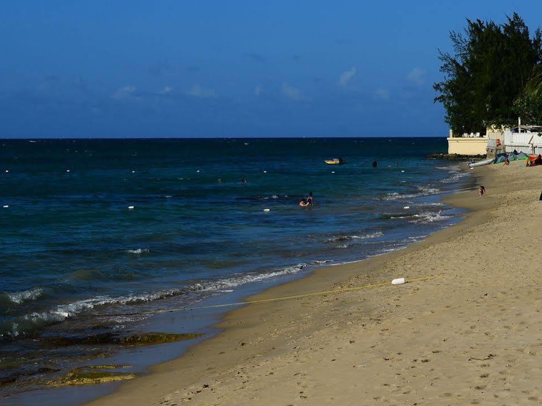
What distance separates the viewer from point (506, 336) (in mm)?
11282

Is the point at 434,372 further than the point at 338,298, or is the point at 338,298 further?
the point at 338,298

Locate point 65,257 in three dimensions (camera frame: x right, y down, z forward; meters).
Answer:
(-6.46, 1.72, 30.54)

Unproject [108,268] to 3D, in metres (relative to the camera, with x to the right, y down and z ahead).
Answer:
(-4.50, 1.84, 26.78)

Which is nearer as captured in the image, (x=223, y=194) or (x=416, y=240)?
(x=416, y=240)

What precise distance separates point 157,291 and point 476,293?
905 cm

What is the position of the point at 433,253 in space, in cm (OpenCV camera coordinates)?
(423, 132, 2434)

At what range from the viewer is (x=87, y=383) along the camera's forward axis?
543 inches

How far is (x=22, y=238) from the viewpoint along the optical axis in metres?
36.9

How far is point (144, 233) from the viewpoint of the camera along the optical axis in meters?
37.4

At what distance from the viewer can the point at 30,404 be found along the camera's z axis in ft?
42.2

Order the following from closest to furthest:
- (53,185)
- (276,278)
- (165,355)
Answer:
(165,355), (276,278), (53,185)

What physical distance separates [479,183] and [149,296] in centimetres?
4387

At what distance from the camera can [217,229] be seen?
38267 millimetres

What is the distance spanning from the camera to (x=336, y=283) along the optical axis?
21383mm

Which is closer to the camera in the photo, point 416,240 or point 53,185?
point 416,240

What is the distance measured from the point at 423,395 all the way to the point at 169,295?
13.3 metres

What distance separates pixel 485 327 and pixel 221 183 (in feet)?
214

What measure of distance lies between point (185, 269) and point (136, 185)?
5138cm

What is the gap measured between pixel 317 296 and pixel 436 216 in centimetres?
2145

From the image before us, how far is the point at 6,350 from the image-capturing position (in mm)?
16713

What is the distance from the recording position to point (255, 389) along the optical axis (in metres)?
11.4

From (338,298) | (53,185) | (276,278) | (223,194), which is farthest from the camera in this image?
(53,185)
